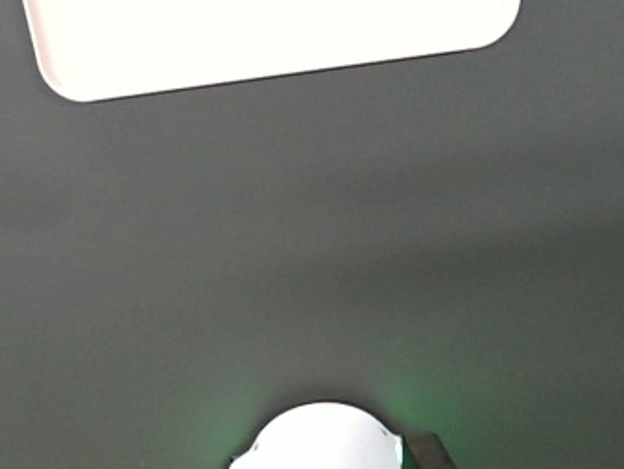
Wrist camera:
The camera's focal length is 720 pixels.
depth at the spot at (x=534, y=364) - 706 millimetres.
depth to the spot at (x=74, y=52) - 553 millimetres.
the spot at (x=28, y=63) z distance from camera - 556 millimetres.
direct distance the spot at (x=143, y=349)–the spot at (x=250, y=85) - 268 millimetres.
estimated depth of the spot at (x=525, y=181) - 633 millimetres.
